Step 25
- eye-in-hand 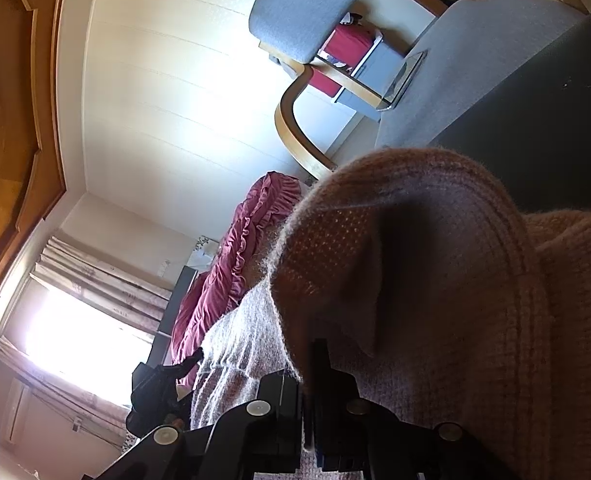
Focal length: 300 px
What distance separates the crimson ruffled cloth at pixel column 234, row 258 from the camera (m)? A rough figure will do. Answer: 1.7
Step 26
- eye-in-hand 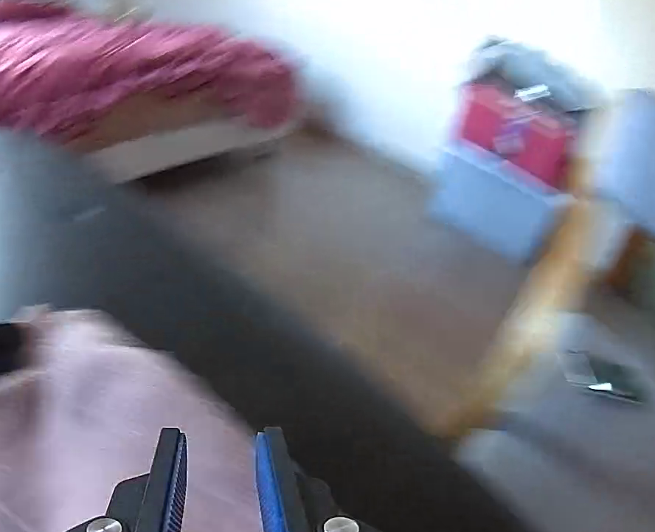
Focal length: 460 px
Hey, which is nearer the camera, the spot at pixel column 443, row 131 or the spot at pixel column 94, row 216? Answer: spot at pixel column 94, row 216
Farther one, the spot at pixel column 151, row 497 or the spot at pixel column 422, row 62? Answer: spot at pixel column 422, row 62
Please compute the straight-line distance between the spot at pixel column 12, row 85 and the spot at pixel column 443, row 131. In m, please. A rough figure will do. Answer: 2.1
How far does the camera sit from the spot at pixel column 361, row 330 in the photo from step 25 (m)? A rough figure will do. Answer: 0.1
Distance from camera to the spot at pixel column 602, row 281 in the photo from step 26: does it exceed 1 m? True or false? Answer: true
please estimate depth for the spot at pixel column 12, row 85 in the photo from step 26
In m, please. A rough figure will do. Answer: 0.9
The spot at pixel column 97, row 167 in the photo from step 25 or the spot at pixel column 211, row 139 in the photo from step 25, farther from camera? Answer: spot at pixel column 97, row 167 in the photo from step 25
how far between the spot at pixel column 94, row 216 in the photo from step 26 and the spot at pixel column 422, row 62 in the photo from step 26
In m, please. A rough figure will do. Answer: 2.3
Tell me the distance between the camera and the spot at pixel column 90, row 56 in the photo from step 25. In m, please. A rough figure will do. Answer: 2.1
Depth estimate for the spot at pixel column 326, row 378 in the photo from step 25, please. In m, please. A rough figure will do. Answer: 0.1
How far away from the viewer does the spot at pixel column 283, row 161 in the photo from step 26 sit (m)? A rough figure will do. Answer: 2.2
